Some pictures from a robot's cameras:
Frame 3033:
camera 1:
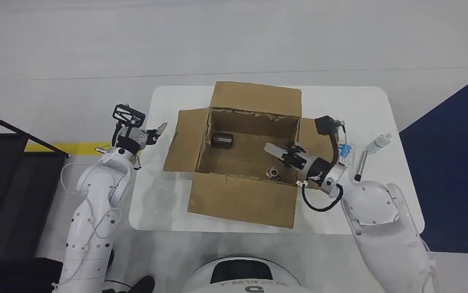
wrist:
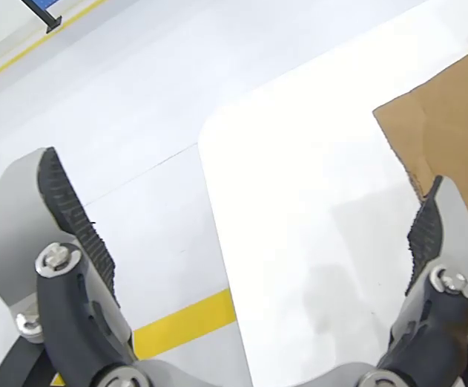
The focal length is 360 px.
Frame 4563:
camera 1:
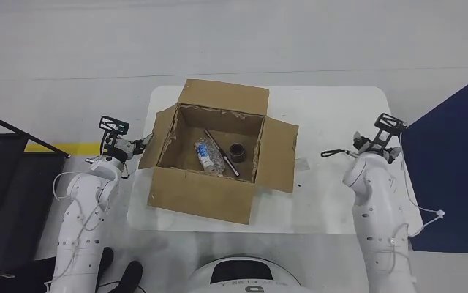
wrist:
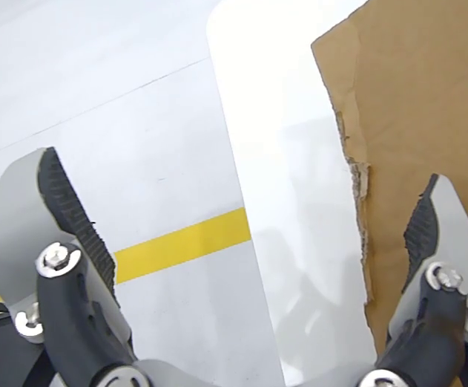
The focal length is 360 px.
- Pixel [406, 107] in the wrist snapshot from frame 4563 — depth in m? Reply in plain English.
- Around 0.15 m.
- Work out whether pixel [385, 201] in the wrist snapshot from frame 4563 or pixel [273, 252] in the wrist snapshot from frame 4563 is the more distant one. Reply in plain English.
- That would be pixel [273, 252] in the wrist snapshot from frame 4563.
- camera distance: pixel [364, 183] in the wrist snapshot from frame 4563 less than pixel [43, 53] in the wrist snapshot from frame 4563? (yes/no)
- Yes.
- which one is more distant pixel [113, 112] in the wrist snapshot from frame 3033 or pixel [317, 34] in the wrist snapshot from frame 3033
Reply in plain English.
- Looks like pixel [113, 112] in the wrist snapshot from frame 3033.
